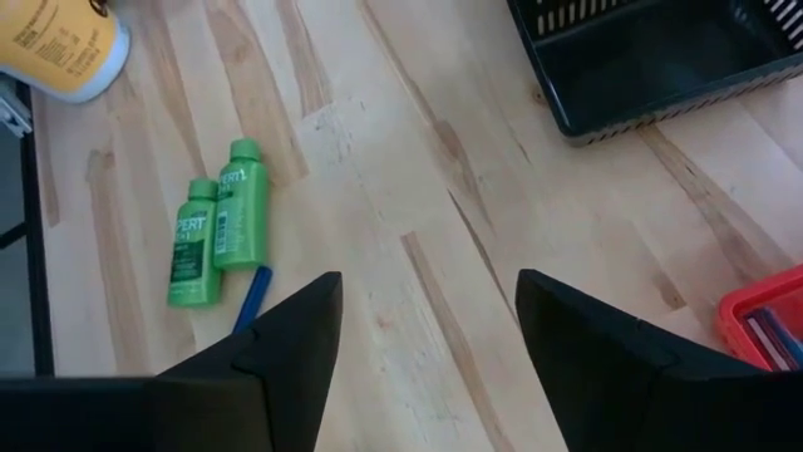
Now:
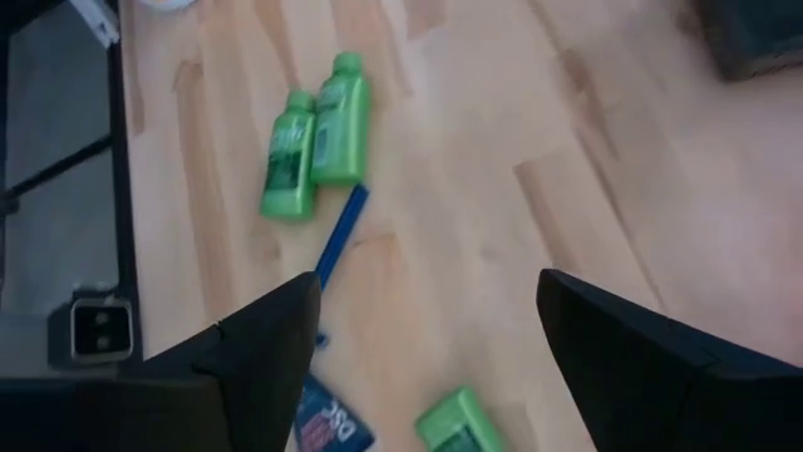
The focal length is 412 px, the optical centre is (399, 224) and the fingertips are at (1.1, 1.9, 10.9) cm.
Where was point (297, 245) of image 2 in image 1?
[208, 327]
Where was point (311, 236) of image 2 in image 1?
[219, 319]
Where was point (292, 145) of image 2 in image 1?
[195, 234]
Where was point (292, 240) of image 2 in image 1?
[203, 322]
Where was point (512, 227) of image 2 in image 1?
[403, 296]
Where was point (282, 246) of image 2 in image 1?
[195, 330]
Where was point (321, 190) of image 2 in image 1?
[227, 274]
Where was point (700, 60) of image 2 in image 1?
[551, 129]
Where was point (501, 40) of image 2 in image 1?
[383, 115]
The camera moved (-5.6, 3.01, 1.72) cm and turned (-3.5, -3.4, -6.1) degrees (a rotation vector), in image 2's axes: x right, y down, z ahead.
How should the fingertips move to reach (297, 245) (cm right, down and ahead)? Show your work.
In image 1: (208, 327)
Lens distortion: small
With the camera's turn undone = (208, 327) rotated by (3.5, 3.4, 6.1) degrees = (231, 280)
Parallax in x = 231 − 297 = -66 px
Pixels from centre = 231 − 399 = -168 px
Depth = (focal length × move right − pixels from centre × move ahead) / parallax = (412 × (-5.6) − (-168) × 1.72) / (-66) = (-2307.2 − (-288.96)) / (-66) = -2018.24 / (-66) = 30.6 cm
Right of the camera = (x − centre x) × depth / focal length = (297 − 399) × 30.6 / 412 = -7.6 cm
Down from the camera = (y − centre y) × depth / focal length = (245 − 224) × 30.6 / 412 = 1.6 cm
Offset = (right, down, depth) − fingertips = (-7.6, 1.6, 30.6) − (1.1, 1.9, 10.9) = (-8.7, -0.3, 19.7) cm
Would closing now pinch that exact spot? no
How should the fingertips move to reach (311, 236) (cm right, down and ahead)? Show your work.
In image 1: (219, 319)
Lens distortion: small
With the camera's turn undone = (219, 319) rotated by (3.5, 3.4, 6.1) degrees = (242, 273)
Parallax in x = 242 − 311 = -69 px
Pixels from centre = 242 − 399 = -157 px
Depth = (focal length × move right − pixels from centre × move ahead) / parallax = (412 × (-5.6) − (-157) × 1.72) / (-69) = (-2307.2 − (-270.04)) / (-69) = -2037.16 / (-69) = 29.5 cm
Right of the camera = (x − centre x) × depth / focal length = (311 − 399) × 29.5 / 412 = -6.3 cm
Down from the camera = (y − centre y) × depth / focal length = (236 − 224) × 29.5 / 412 = 0.9 cm
Offset = (right, down, depth) − fingertips = (-6.3, 0.9, 29.5) − (1.1, 1.9, 10.9) = (-7.4, -1.0, 18.6) cm
Would closing now pinch that exact spot? no
